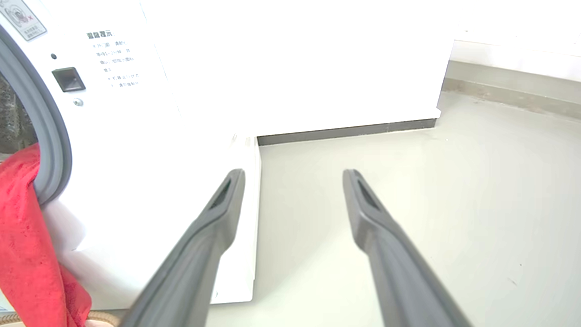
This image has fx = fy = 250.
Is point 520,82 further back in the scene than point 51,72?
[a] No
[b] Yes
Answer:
[b] Yes
